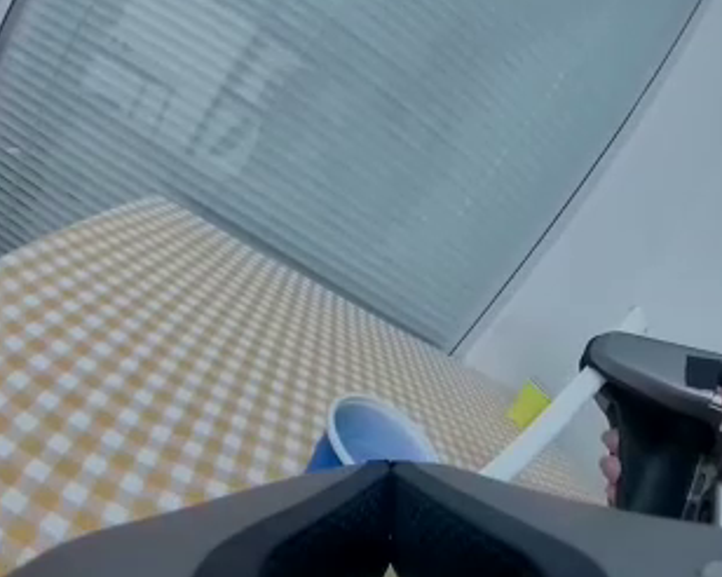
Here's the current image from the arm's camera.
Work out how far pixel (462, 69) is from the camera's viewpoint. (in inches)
20.6
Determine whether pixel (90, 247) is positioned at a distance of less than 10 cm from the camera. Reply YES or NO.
NO
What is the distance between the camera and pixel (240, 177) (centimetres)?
55.4
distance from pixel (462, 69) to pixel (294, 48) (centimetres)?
27.6
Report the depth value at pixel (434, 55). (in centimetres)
51.4
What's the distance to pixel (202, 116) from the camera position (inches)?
20.2
